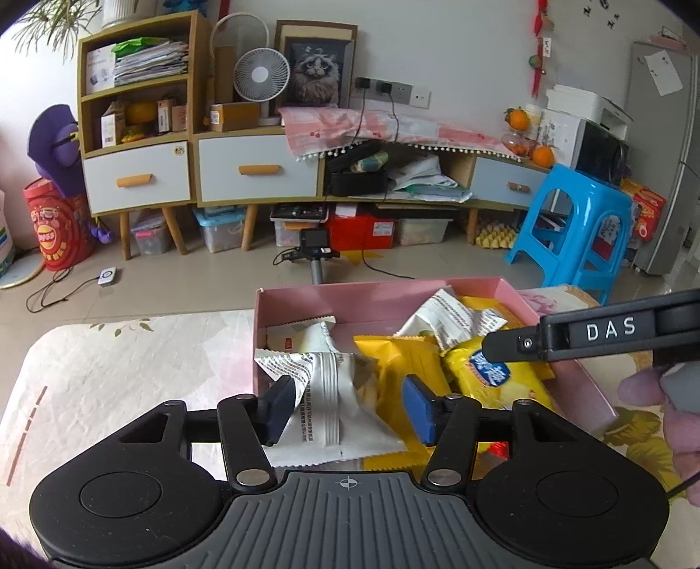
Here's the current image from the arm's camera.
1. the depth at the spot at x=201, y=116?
approximately 798 mm
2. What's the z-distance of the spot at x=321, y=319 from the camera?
approximately 290 mm
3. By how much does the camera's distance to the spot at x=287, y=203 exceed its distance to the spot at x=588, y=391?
approximately 812 mm
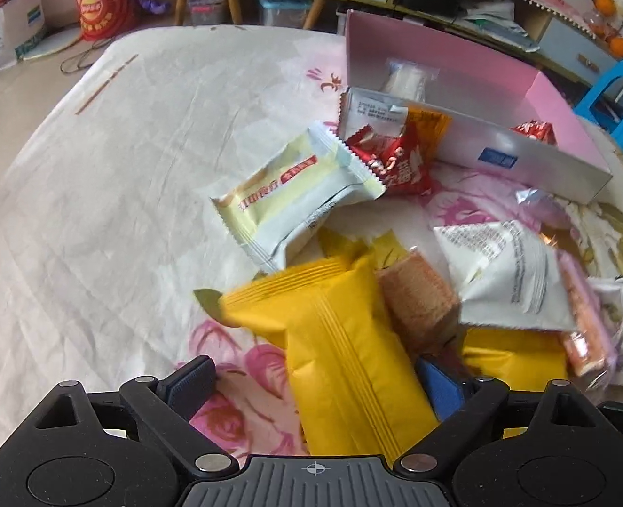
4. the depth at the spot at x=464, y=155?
approximately 241 mm
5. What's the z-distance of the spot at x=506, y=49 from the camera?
approximately 935 mm
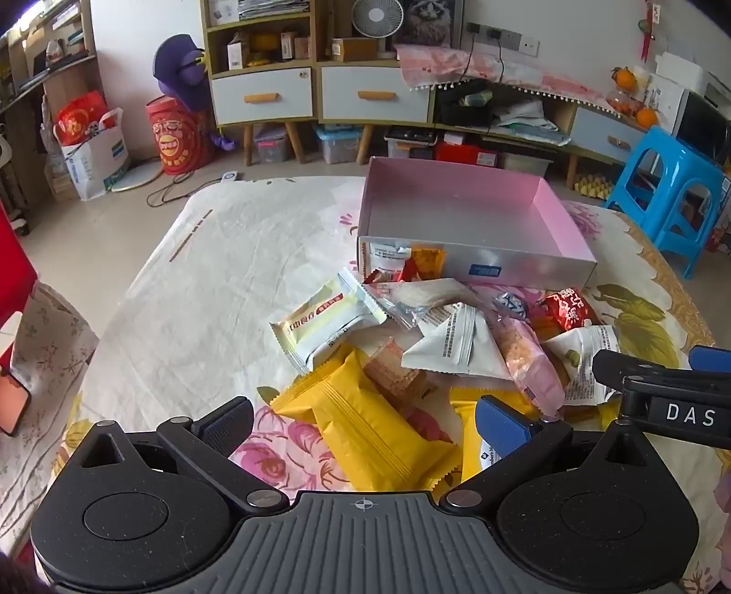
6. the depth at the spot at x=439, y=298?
approximately 261 mm
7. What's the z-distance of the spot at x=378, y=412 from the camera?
approximately 203 mm
